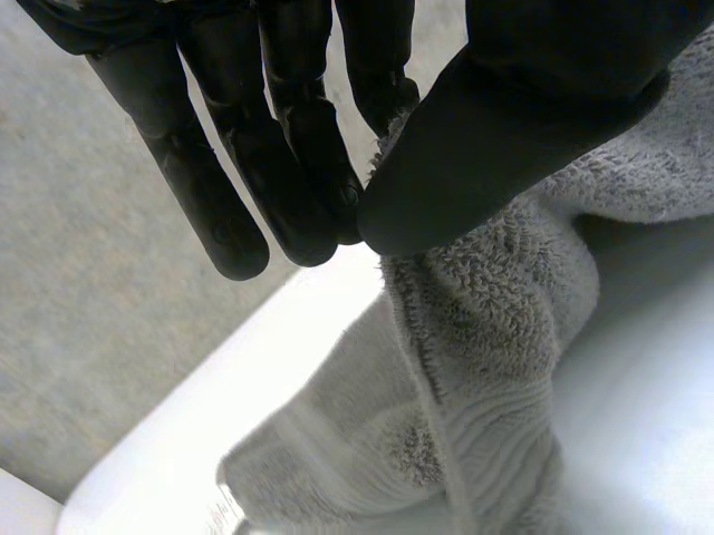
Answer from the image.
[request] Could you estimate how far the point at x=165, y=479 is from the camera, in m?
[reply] 0.483
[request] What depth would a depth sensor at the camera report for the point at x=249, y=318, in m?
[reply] 0.687
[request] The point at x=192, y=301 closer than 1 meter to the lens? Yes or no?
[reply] Yes
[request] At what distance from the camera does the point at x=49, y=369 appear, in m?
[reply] 0.587
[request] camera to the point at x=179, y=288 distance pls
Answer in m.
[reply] 0.642
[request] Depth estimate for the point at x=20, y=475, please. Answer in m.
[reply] 0.586
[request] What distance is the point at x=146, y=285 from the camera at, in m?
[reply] 0.624
